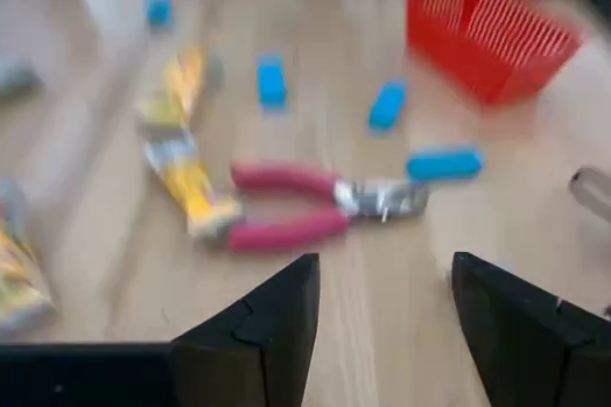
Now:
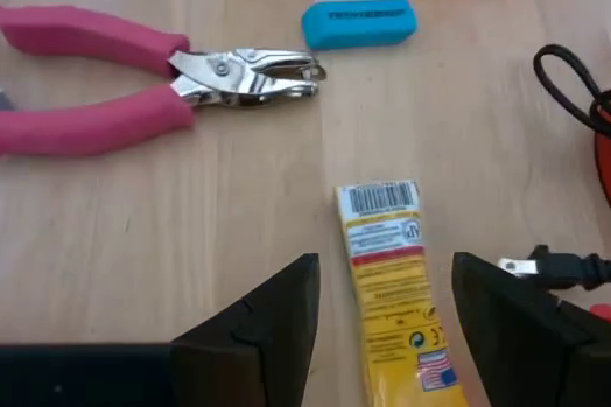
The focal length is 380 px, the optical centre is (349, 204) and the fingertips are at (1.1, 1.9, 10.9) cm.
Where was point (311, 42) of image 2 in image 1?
[414, 178]
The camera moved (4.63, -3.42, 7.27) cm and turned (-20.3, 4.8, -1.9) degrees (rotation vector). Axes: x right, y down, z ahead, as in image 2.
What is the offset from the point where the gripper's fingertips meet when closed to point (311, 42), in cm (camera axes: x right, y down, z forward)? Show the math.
In image 1: (414, 178)
Lens distortion: small
Without the rotation = (414, 178) rotated by (20.3, -4.8, 1.9) degrees = (389, 36)
Shift in x = 389 - 311 = 78 px
Pixels from centre = 389 - 349 = 40 px
Depth = (focal length * move right - pixels from centre * move ahead) / shift = (380 * 4.63 - 40 * 7.27) / 78 = (1759.4 - 290.8) / 78 = 1468.6 / 78 = 18.8 cm
Right of the camera = (x - centre x) * depth / focal length = (311 - 349) * 18.8 / 380 = -1.9 cm
Down from the camera = (y - centre y) * depth / focal length = (42 - 204) * 18.8 / 380 = -8.0 cm
From the fingertips = (right, down, depth) - fingertips = (-1.9, -8.0, 18.8) - (1.1, 1.9, 10.9) = (-3.0, -9.9, 7.9) cm
Would the fingertips close on that exact spot? no
